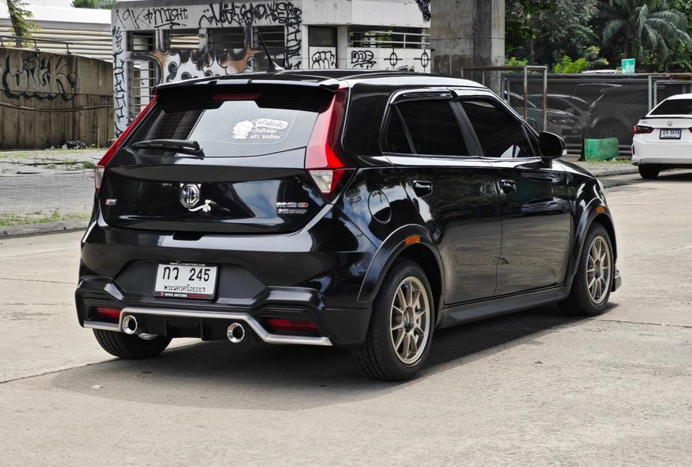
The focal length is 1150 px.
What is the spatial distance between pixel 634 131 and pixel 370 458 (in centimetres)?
1971

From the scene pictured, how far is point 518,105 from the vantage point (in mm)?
30646

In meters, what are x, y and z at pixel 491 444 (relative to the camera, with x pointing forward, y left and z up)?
(4.94, -0.62, -0.90)

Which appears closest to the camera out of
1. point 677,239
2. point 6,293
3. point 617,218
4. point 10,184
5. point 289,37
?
point 6,293

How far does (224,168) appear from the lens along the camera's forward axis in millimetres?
5925

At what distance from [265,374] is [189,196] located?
1.11m

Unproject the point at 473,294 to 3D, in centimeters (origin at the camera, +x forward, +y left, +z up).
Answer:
(682, -75, -36)

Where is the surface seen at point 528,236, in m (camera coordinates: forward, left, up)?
(7.31, -1.15, -0.02)

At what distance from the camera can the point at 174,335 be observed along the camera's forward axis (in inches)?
236

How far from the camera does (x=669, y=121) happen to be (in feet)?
74.6

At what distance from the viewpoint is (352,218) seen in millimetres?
5828

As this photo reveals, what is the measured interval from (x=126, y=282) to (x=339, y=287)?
1.20 meters

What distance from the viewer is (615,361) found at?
6.66 m

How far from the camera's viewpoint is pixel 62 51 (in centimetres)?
4641

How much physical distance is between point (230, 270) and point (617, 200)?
45.2 feet

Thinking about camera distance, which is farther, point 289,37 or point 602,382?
point 289,37

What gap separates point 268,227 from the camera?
5.81 metres

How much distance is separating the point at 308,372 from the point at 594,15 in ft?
227

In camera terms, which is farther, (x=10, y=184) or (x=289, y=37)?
(x=289, y=37)

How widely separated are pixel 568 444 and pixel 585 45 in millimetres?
70005

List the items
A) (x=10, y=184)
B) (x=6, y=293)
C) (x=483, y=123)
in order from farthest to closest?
(x=10, y=184) → (x=6, y=293) → (x=483, y=123)

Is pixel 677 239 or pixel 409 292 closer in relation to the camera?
pixel 409 292

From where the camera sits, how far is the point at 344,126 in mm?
6007
